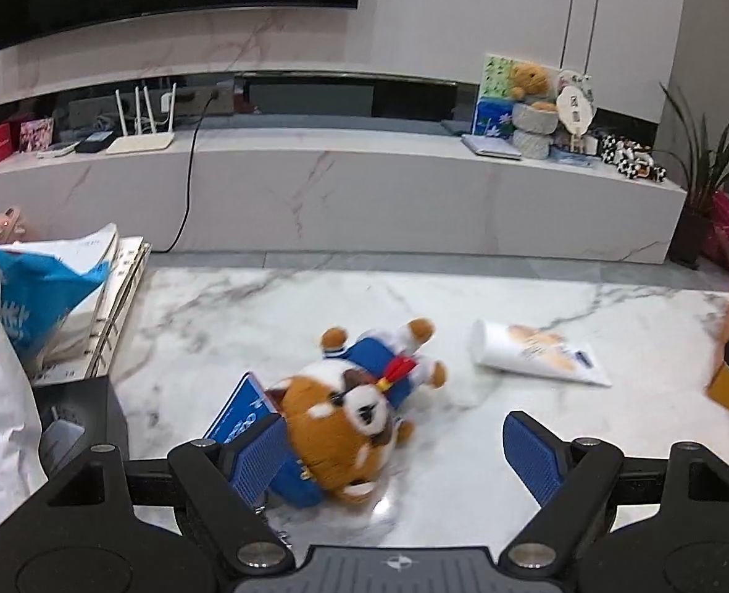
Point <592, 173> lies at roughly four feet from the camera.
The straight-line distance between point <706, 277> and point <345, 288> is six feet.
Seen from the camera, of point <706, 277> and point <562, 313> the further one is point <706, 277>.
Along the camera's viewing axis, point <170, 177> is four feet out.
